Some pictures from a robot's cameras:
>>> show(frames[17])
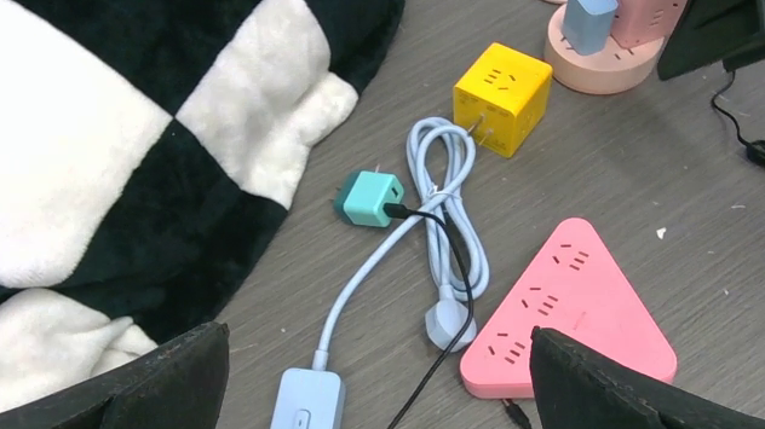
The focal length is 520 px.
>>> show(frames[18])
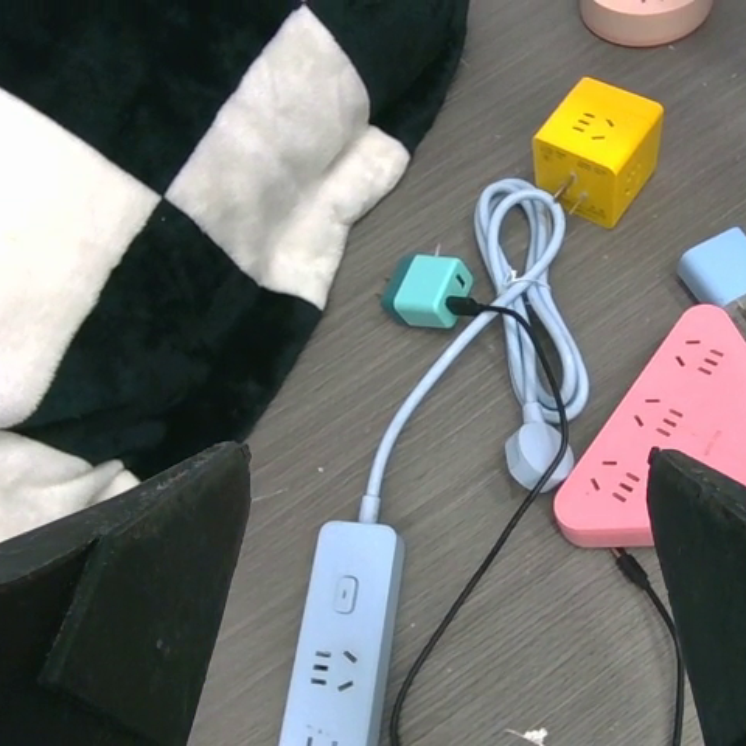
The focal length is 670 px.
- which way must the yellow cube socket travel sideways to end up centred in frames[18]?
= left
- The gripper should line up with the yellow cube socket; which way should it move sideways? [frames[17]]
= right
